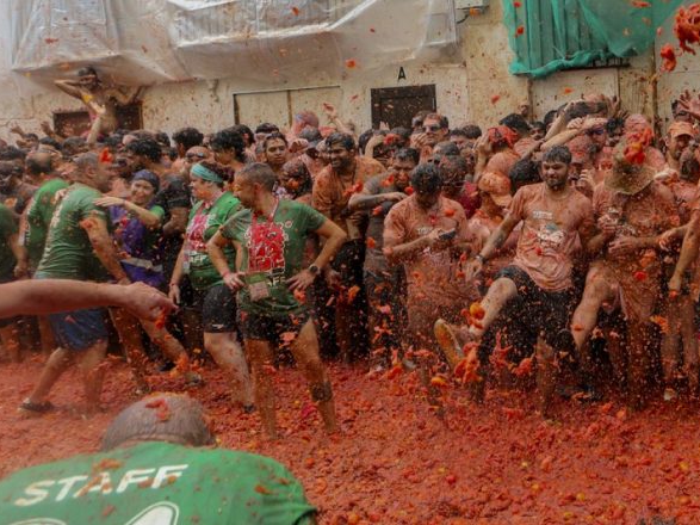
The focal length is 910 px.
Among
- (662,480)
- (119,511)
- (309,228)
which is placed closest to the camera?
(119,511)

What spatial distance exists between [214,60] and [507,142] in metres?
9.14

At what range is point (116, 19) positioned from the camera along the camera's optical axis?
1767cm

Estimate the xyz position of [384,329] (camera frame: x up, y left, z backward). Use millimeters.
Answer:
(-642, -331, -8651)

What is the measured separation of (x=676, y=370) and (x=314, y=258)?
11.2 feet

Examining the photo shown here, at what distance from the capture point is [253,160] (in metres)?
9.98

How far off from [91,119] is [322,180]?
36.4 feet

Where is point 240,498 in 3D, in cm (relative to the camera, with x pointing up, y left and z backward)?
(-59, 28, -230)

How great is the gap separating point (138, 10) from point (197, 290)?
427 inches

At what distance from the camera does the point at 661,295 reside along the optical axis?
7.12 meters

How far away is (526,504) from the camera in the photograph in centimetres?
577

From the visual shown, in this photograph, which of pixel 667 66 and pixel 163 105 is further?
pixel 163 105

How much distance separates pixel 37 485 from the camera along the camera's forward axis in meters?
2.41

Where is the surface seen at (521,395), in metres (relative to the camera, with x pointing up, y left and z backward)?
(-1.12, -1.45, -7.59)

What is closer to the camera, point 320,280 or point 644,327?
point 644,327

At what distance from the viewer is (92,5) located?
17.8 m

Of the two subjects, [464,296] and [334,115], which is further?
[334,115]

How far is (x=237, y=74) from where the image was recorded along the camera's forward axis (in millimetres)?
16900

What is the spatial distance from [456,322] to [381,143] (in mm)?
3501

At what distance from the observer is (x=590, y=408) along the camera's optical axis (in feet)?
23.6

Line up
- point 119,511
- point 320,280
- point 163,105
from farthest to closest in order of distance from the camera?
1. point 163,105
2. point 320,280
3. point 119,511

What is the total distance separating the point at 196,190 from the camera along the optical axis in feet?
25.3

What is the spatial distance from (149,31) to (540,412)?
42.3 feet
